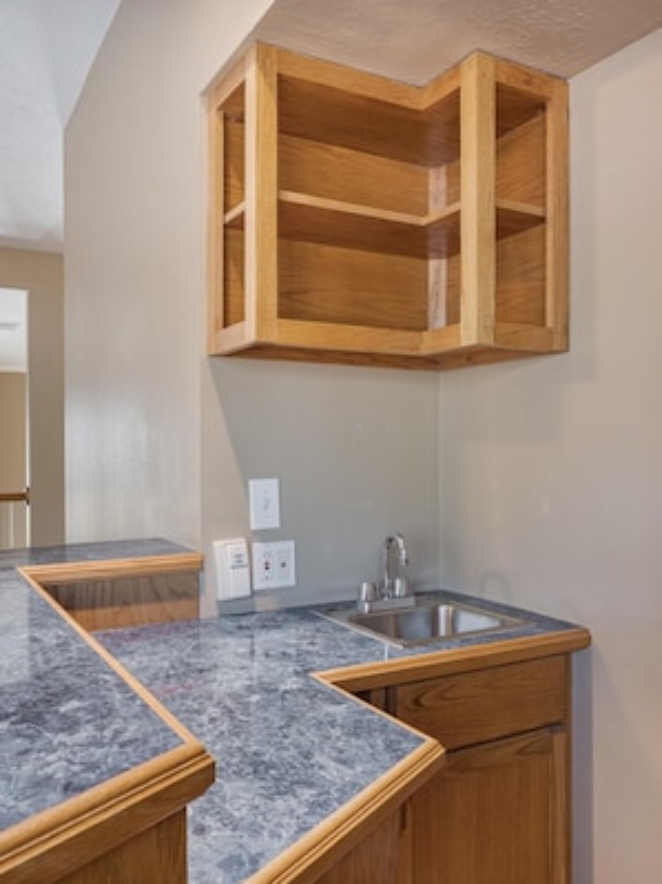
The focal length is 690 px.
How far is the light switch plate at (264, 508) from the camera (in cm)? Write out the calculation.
Edge pixels: (263, 478), (265, 530)
Real size ≈ 12.7 cm
Size in the image = √((265 - 263)² + (530 - 478)²) = 52 px
Depth = focal length · real size / size in the image = 690 · 12.7 / 52 = 168.5 cm
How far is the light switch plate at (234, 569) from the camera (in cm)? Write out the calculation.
Edge pixels: (230, 538), (235, 599)
Real size ≈ 14.4 cm
Size in the image = √((235 - 230)² + (599 - 538)²) = 61 px
Depth = focal length · real size / size in the image = 690 · 14.4 / 61 = 162.9 cm
